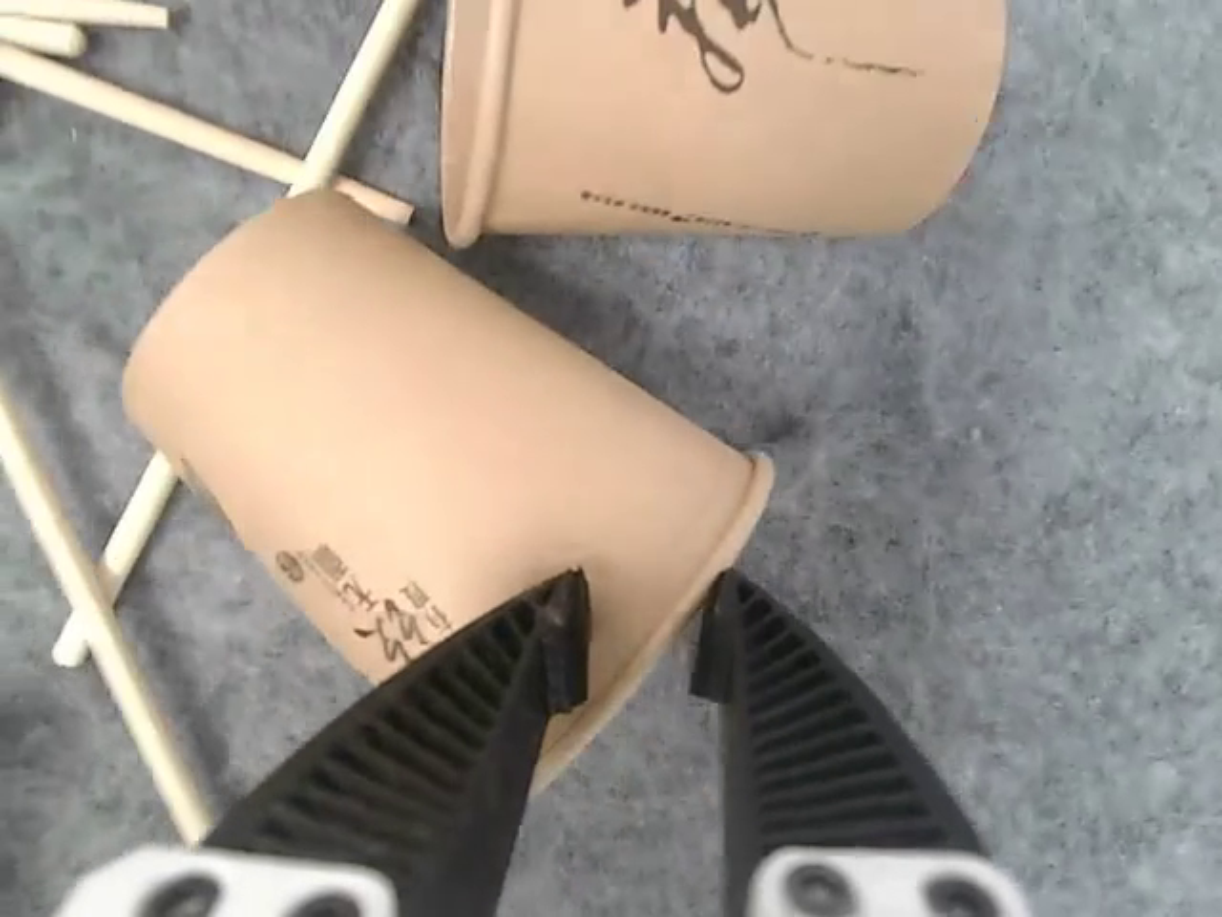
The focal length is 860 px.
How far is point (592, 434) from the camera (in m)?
0.134
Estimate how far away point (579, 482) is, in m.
0.131
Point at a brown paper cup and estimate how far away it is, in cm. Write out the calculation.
Pixel: (413, 449)
Edges: (322, 632), (520, 314)
Size in the image = sqrt((520 - 322)**2 + (632 - 314)**2) = 375 px
Physical size ~ 6.1 cm
Distance from the camera = focal length * physical size / size in the image = 860 * 6.1 / 375 = 14.0 cm
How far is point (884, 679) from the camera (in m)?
0.195
